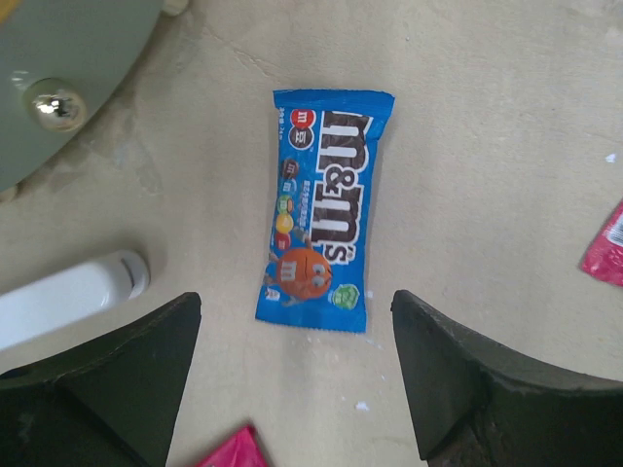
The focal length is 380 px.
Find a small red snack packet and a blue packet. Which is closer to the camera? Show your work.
Small red snack packet: at (238, 451), depth ≈ 23.2 cm
Blue packet: at (332, 128), depth ≈ 20.4 cm
Depths: 20.4 < 23.2
Closer to the camera: blue packet
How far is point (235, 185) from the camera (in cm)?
23.0
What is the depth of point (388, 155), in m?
0.23
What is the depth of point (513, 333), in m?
0.23
